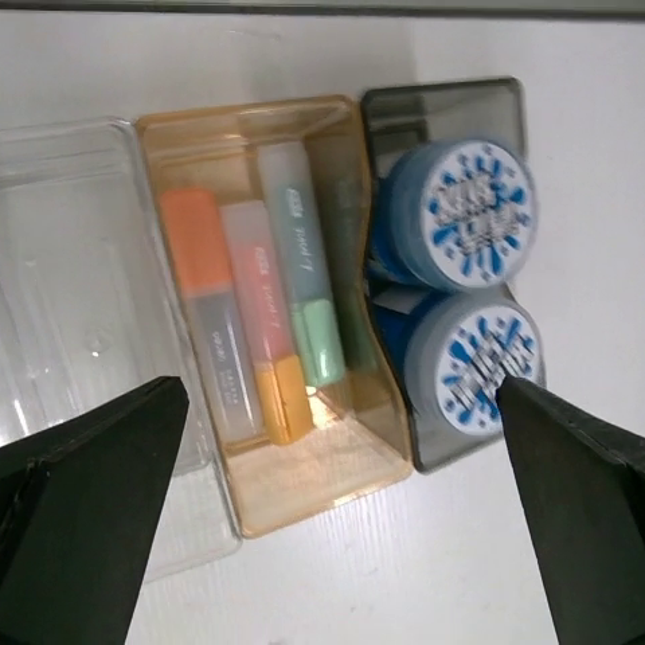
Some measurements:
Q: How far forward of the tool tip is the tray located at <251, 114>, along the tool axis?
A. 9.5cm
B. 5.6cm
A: A. 9.5cm
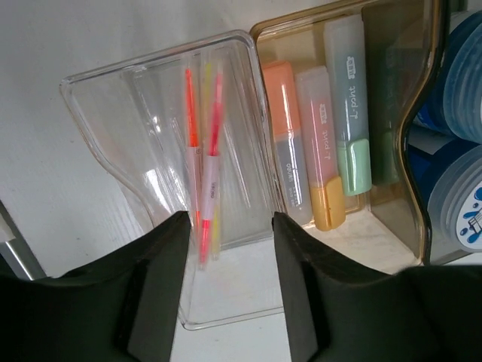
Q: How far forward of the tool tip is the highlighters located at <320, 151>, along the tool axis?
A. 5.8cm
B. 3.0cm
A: A. 5.8cm
